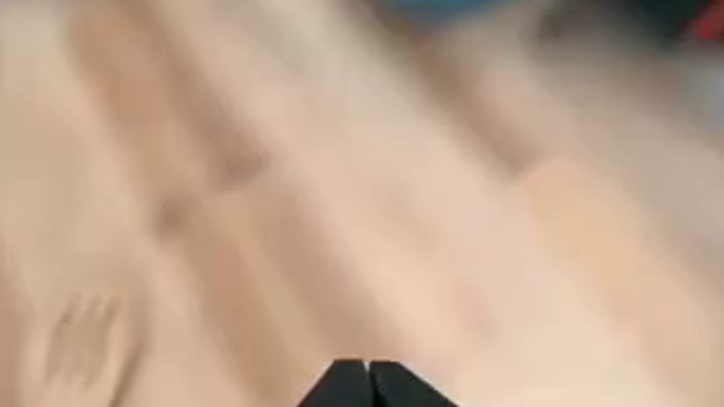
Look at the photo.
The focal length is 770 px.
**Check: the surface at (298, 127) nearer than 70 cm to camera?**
yes

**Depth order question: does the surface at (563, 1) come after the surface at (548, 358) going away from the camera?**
yes

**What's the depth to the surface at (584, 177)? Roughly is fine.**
approximately 43 cm

